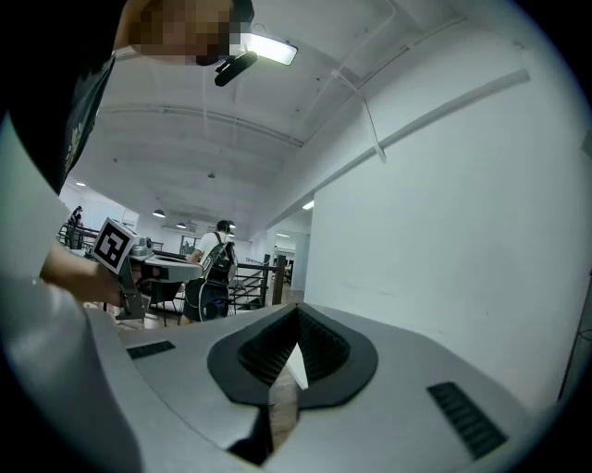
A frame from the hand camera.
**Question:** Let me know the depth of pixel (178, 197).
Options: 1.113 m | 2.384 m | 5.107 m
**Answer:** 5.107 m

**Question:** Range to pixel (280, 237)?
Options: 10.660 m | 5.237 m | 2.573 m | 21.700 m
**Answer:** 5.237 m

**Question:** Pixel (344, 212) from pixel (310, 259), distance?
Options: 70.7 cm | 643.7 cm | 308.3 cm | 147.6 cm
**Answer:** 70.7 cm

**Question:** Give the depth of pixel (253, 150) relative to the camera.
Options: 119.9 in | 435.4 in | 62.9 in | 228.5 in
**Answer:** 119.9 in

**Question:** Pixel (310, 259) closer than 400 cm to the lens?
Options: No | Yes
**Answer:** Yes

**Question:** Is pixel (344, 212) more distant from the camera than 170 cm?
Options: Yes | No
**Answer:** No

